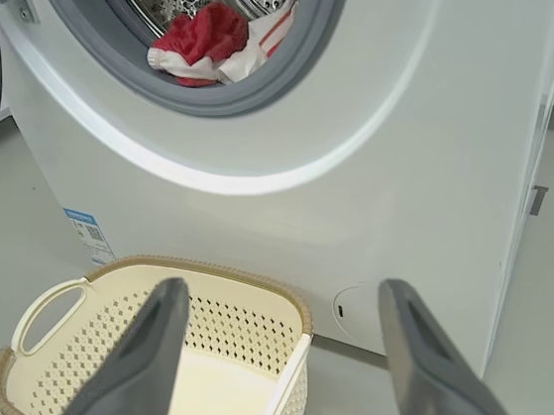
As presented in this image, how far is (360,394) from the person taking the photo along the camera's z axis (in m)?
0.52

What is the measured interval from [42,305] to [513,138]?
0.47 meters

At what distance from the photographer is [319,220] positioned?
477mm

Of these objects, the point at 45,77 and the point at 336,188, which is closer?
the point at 336,188

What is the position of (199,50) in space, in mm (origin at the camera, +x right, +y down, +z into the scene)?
(-81, -162, 535)

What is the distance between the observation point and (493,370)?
1.721ft

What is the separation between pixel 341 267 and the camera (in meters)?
0.50

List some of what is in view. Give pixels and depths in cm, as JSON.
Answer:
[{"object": "clothes", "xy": [209, 41], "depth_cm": 55.4}]

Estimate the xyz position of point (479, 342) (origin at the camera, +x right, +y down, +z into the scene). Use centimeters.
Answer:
(19.9, 13.2, 46.7)

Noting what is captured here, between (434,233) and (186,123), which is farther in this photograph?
(186,123)

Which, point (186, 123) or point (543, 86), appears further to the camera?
point (186, 123)

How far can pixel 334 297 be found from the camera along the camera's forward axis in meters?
0.53

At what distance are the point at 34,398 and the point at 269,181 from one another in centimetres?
32.6

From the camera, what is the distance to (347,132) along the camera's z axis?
42.6 cm

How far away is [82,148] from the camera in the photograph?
23.07 inches

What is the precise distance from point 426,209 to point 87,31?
379mm

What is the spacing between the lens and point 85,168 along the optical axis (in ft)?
1.99

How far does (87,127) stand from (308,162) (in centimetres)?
26.8
